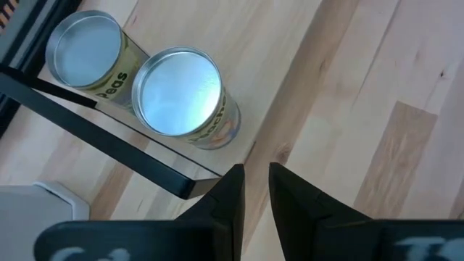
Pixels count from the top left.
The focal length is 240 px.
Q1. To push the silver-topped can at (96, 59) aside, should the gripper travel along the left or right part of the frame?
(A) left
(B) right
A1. (A)

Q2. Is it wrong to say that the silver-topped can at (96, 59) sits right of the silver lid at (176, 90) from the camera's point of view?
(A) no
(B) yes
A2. (B)

